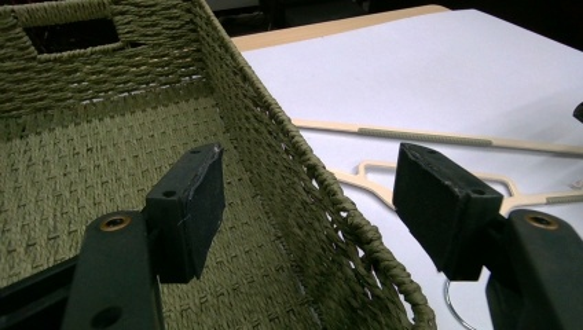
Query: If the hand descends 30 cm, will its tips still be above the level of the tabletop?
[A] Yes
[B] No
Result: B
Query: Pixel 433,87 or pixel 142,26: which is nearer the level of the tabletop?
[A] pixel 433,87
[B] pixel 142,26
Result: A
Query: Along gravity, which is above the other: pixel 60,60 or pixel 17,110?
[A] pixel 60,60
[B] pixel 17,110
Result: A
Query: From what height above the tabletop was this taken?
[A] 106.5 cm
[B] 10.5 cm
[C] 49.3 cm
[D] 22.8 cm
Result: D
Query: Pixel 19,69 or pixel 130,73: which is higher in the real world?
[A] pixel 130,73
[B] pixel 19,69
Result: B
